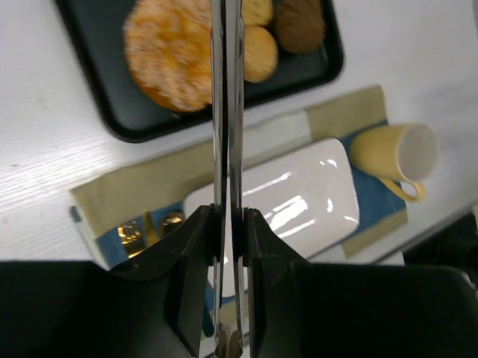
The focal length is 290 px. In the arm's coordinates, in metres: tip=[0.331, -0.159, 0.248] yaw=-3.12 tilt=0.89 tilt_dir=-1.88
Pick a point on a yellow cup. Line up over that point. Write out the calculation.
Yellow cup: pixel (393, 153)
Spot straight below the gripper: (227, 214)
Offset right in the image ~ 0.273 m
Offset up in the image ~ 0.041 m
Image right, in the arm's axes = (cos(yaw), sin(yaw)) = (cos(-3.12), sin(-3.12)) = (-1.000, -0.022)
Image up, in the arm's axes = (-sin(yaw), cos(yaw)) = (0.022, -1.000)
Move = offset right * image right + offset up * image up = 0.273 * (-1.000, -0.022) + 0.041 * (0.022, -1.000) = (-0.272, -0.047) m
Target = tip + move = (0.331, -0.159) + (-0.272, -0.047) = (0.059, -0.206) m
Distance to move = sqrt((-0.272)**2 + (-0.047)**2) = 0.276 m
Lined up before moving (within 0.02 m)? 0.276 >= 0.02, so no
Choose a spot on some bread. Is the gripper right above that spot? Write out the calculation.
Bread: pixel (261, 52)
Spot straight below the gripper: (227, 214)
Offset right in the image ~ 0.112 m
Offset up in the image ~ 0.165 m
Image right, in the arm's axes = (cos(yaw), sin(yaw)) = (cos(-3.12), sin(-3.12)) = (-1.000, -0.022)
Image up, in the arm's axes = (-sin(yaw), cos(yaw)) = (0.022, -1.000)
Move = offset right * image right + offset up * image up = 0.112 * (-1.000, -0.022) + 0.165 * (0.022, -1.000) = (-0.108, -0.167) m
Target = tip + move = (0.331, -0.159) + (-0.108, -0.167) = (0.223, -0.326) m
Distance to move = sqrt((-0.108)**2 + (-0.167)**2) = 0.199 m
Lined up (within 0.02 m)? 0.199 >= 0.02, so no
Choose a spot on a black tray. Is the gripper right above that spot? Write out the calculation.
Black tray: pixel (135, 119)
Spot straight below the gripper: (227, 214)
Offset right in the image ~ -0.035 m
Offset up in the image ~ 0.079 m
Image right, in the arm's axes = (cos(yaw), sin(yaw)) = (cos(-3.12), sin(-3.12)) = (-1.000, -0.022)
Image up, in the arm's axes = (-sin(yaw), cos(yaw)) = (0.022, -1.000)
Move = offset right * image right + offset up * image up = -0.035 * (-1.000, -0.022) + 0.079 * (0.022, -1.000) = (0.037, -0.078) m
Target = tip + move = (0.331, -0.159) + (0.037, -0.078) = (0.368, -0.237) m
Distance to move = sqrt(0.037**2 + (-0.078)**2) = 0.086 m
Lined up (within 0.02 m)? 0.086 >= 0.02, so no
